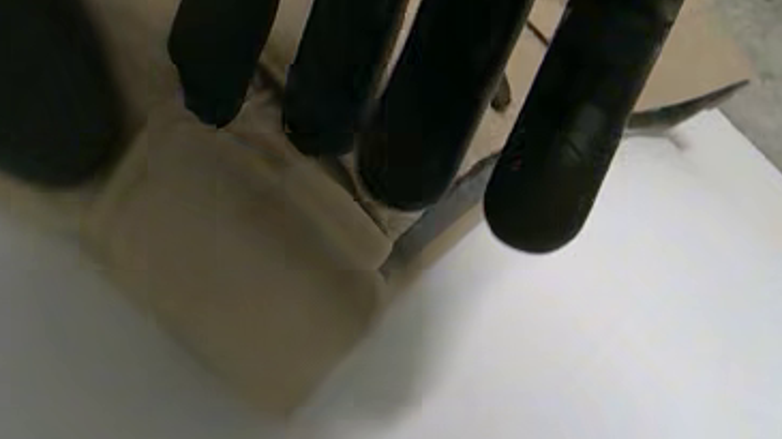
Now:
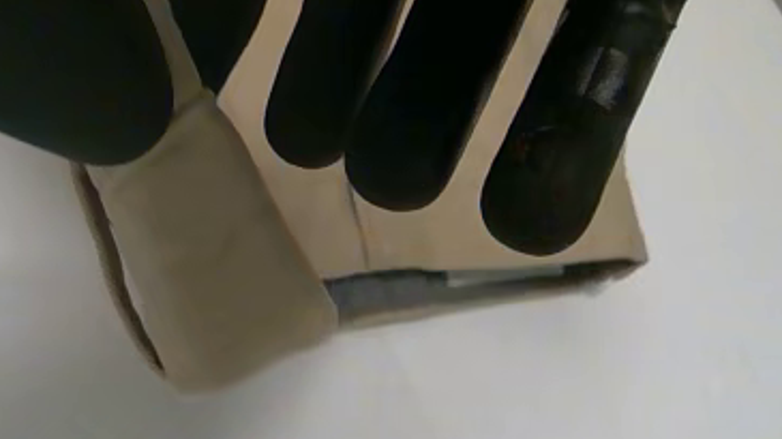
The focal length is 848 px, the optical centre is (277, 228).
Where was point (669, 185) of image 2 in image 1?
[671, 287]
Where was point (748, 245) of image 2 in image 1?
out of view
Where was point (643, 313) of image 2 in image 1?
out of view
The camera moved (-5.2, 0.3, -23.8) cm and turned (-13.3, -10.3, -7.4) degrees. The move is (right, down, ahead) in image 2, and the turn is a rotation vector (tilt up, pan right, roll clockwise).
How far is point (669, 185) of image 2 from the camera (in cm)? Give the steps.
Same point in image 1: (671, 287)
Lens distortion: small
With the camera's turn undone = (671, 287) rotated by (13.3, 10.3, 7.4) degrees = (879, 152)
Parallax in x = 879 − 669 = 210 px
Pixels from centre = 879 − 277 = 602 px
Depth = (focal length × move right − pixels from centre × move ahead) ÷ parallax = (848 × (-5.2) − 602 × (-23.8)) ÷ 210 = (-4409.6 − (-14327.6)) ÷ 210 = 9918 ÷ 210 = 47.2 cm
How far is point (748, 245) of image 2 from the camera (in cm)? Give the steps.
Same point in image 1: out of view, so can't triangulate
Estimated depth ≈ 49.2 cm
